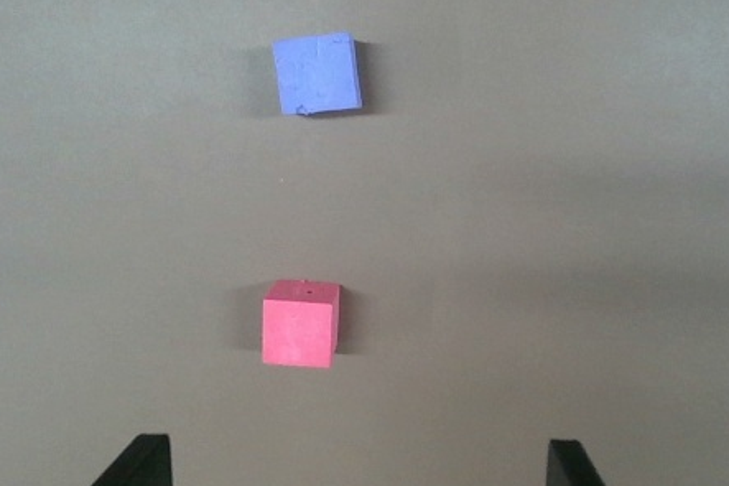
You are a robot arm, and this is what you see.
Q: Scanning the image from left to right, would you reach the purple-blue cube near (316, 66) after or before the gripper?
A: Before
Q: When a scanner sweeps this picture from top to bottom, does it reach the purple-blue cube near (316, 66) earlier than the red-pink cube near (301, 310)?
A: Yes
